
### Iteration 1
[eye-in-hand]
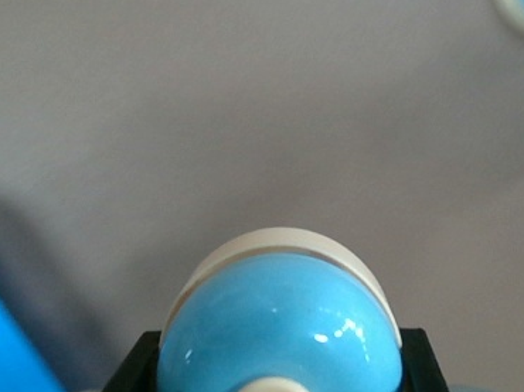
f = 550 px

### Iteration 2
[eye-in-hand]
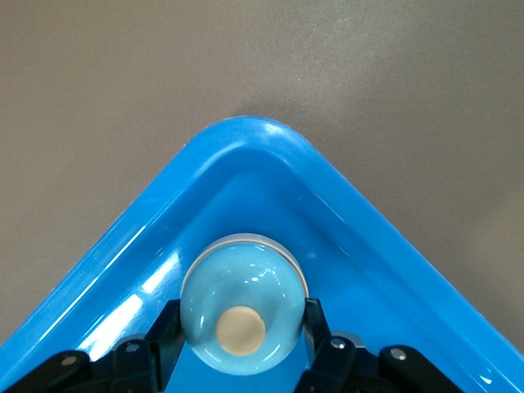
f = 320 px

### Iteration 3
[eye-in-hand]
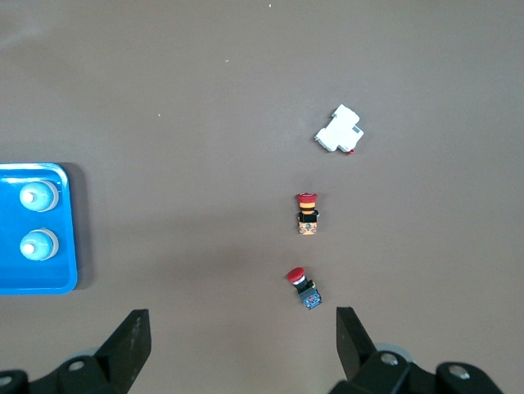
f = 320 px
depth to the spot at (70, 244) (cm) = 62
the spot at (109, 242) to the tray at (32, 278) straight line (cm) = 19
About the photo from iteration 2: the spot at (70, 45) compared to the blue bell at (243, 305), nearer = blue bell at (243, 305)
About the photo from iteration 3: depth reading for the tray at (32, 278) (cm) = 66
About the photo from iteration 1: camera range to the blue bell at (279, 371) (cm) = 12
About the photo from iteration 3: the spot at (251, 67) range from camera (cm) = 60
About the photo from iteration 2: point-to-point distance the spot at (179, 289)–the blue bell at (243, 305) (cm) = 6
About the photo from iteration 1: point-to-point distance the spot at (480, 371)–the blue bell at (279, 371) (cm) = 22
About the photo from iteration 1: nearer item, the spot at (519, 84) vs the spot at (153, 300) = spot at (519, 84)
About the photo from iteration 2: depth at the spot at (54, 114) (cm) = 17
